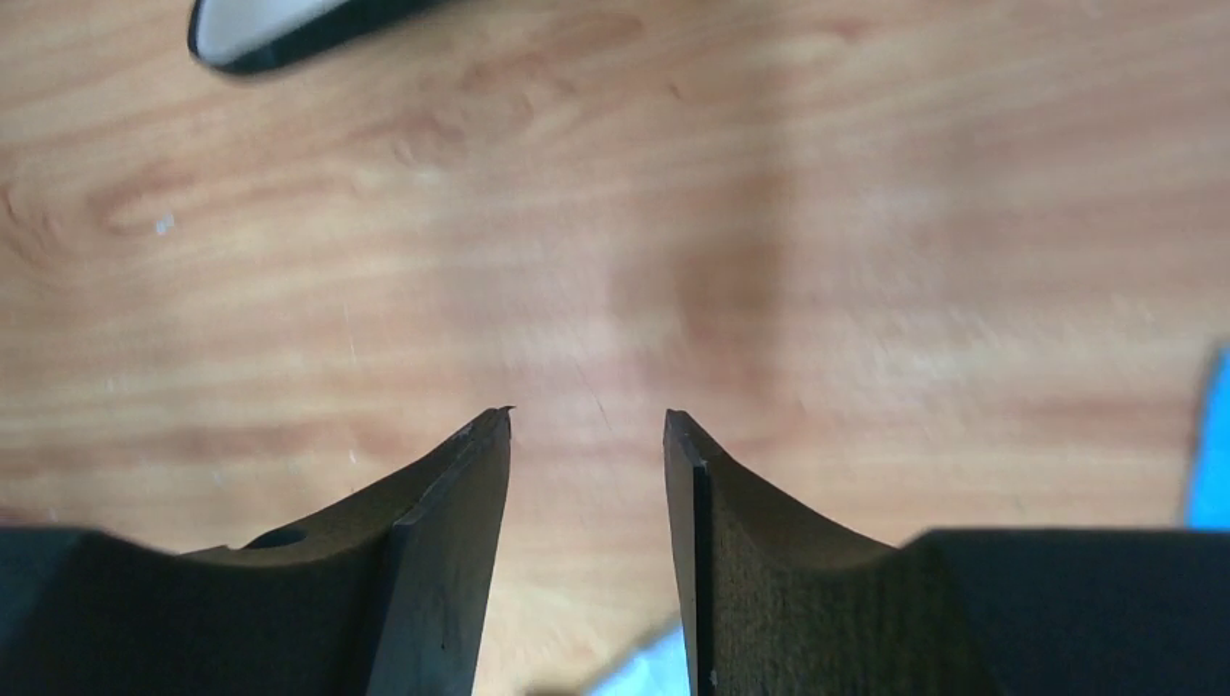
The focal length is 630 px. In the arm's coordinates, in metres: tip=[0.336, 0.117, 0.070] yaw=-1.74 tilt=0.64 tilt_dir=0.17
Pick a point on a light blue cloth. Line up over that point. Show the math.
Light blue cloth: at (1210, 477)
Spot straight below the gripper: (628, 367)
Offset right in the image ≈ 0.157 m
Offset up in the image ≈ -0.019 m
Image right, in the arm's axes = (cos(yaw), sin(yaw)) = (cos(-1.74), sin(-1.74)) = (-0.168, -0.986)
Image up, in the arm's axes = (-sin(yaw), cos(yaw)) = (0.986, -0.168)
Move = offset right * image right + offset up * image up = 0.157 * (-0.168, -0.986) + (-0.019) * (0.986, -0.168) = (-0.045, -0.152) m
New position = tip + move = (0.336, 0.117) + (-0.045, -0.152) = (0.291, -0.035) m
Distance to move = sqrt((-0.045)^2 + (-0.152)^2) = 0.159 m
Lined up to begin with (within 0.02 m)? 0.159 >= 0.02, so no
